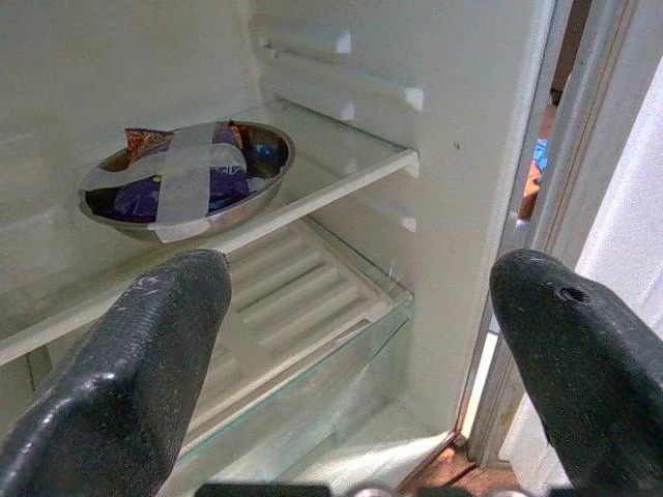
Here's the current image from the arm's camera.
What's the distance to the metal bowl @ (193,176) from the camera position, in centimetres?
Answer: 31.8 cm
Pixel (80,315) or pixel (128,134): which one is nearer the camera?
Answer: Pixel (80,315)
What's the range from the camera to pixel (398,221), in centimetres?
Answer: 45.1 cm
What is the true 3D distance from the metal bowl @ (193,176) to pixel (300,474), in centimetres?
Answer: 44.2 cm
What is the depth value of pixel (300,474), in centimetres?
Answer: 56.8 cm
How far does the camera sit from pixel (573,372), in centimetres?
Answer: 7.2 cm
